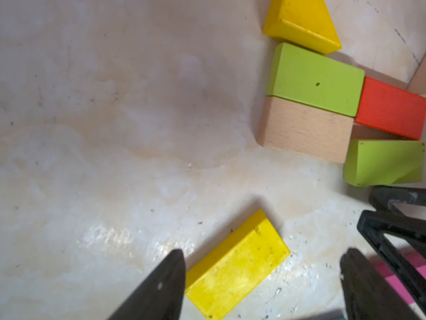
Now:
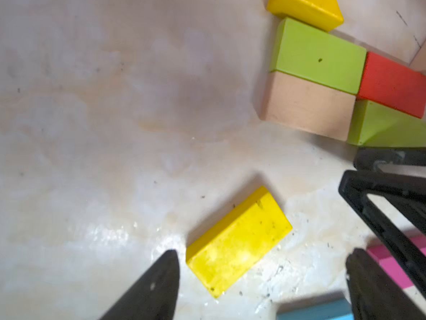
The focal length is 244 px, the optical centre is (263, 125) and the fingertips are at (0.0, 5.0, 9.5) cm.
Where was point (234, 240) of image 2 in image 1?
[232, 267]
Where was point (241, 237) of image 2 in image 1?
[239, 263]
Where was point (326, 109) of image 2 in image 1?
[324, 133]
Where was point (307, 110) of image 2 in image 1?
[305, 134]
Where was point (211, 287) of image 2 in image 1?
[209, 314]
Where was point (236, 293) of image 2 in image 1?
[234, 316]
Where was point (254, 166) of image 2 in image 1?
[252, 190]
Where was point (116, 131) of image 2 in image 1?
[112, 160]
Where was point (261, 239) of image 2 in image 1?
[259, 265]
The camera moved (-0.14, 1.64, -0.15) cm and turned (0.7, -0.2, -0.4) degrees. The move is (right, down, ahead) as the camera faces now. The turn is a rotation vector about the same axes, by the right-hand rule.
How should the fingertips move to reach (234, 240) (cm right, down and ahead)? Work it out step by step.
Match in image 1: (232, 267)
Lens distortion: small
With the camera's turn undone = (232, 267) rotated by (-0.7, 0.2, 0.4) degrees = (232, 271)
Shift in y = 271 - 240 = 31 px
Pixels from centre = 271 - 125 = 146 px
Depth = (focal length * move down - pixels from centre * move ahead) / shift = (244 * 1.64 - 146 * (-0.15)) / 31 = (400.16 - (-21.9)) / 31 = 422.06 / 31 = 13.6 cm
Right of the camera: about -1.6 cm
Down from the camera: about 6.0 cm
From the fingertips = (right, down, depth) - fingertips = (-1.6, 6.0, 13.6) - (0.0, 5.0, 9.5) = (-1.6, 1.0, 4.1) cm
Between the fingers? no
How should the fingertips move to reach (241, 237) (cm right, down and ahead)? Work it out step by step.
Match in image 1: (239, 263)
Lens distortion: small
With the camera's turn undone = (239, 263) rotated by (-0.7, 0.2, 0.4) degrees = (239, 267)
Shift in y = 267 - 237 = 30 px
Pixels from centre = 267 - 125 = 142 px
Depth = (focal length * move down - pixels from centre * move ahead) / shift = (244 * 1.64 - 142 * (-0.15)) / 30 = (400.16 - (-21.3)) / 30 = 421.46 / 30 = 14.0 cm
Right of the camera: about -1.2 cm
Down from the camera: about 6.0 cm
From the fingertips = (right, down, depth) - fingertips = (-1.2, 6.0, 14.0) - (0.0, 5.0, 9.5) = (-1.2, 1.0, 4.5) cm
Between the fingers? no
